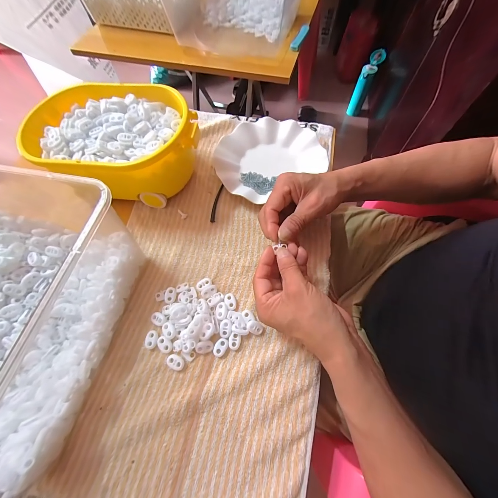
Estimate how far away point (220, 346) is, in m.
0.281
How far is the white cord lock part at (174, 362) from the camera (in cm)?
27.9
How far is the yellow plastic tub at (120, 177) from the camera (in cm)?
36.0
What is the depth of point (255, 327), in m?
0.286
